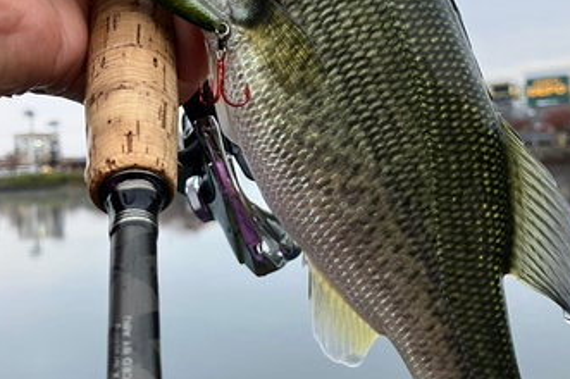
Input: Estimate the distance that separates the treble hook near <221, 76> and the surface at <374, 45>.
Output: ~4.7 cm.
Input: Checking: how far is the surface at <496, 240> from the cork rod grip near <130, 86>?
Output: ~12.2 cm.
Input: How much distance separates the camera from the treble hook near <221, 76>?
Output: ~22.4 cm.
